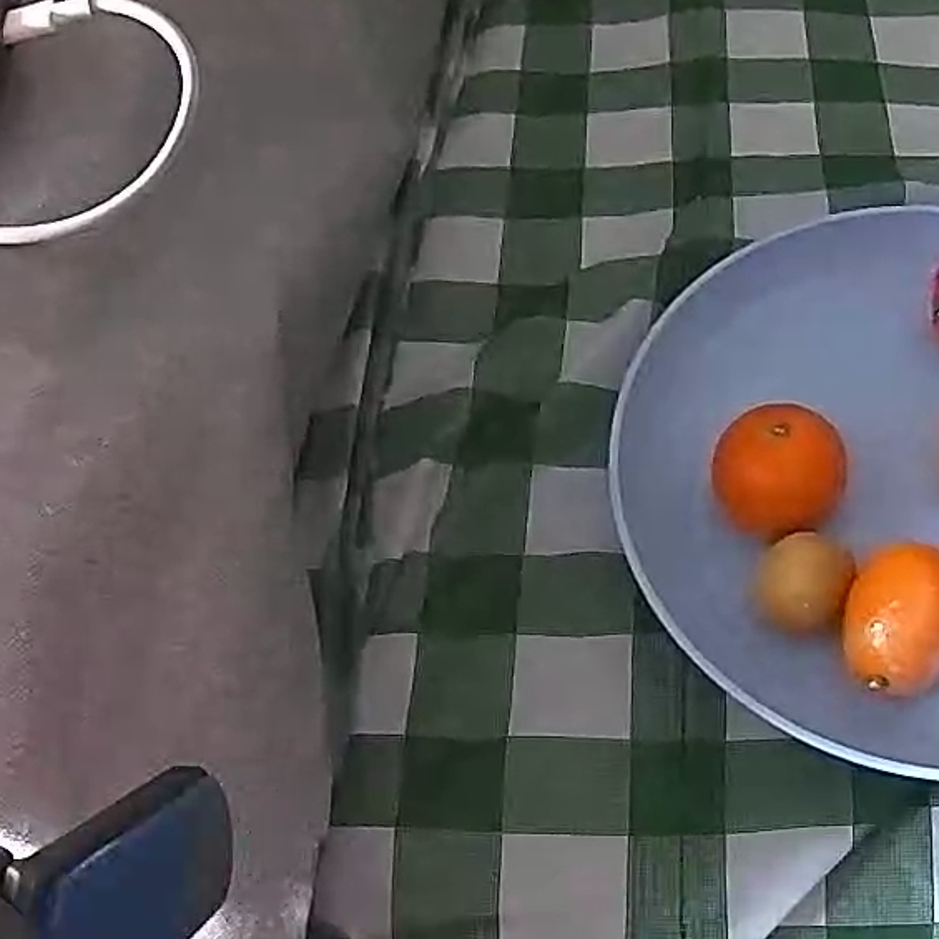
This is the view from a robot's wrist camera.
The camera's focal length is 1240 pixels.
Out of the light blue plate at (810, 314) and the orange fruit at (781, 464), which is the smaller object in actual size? the orange fruit
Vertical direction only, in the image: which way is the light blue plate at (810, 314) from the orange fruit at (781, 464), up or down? up
